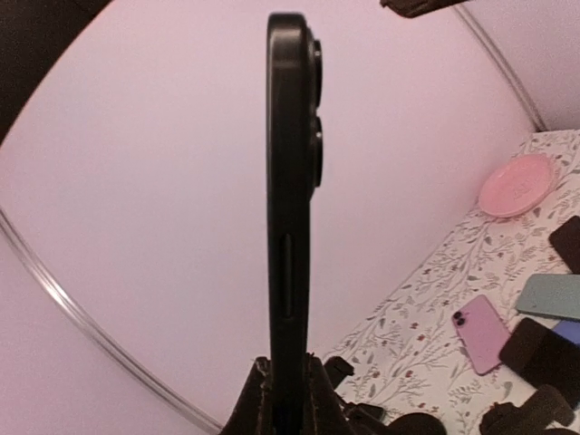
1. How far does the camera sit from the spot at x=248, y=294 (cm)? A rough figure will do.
roughly 64 cm
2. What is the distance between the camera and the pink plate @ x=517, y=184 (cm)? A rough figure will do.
roughly 56 cm
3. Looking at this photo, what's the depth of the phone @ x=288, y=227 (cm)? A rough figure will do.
roughly 6 cm
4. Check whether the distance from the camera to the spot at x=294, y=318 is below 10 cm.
yes
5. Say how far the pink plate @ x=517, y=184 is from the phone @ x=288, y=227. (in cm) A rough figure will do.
roughly 72 cm
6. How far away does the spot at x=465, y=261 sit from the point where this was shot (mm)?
roughly 548 mm
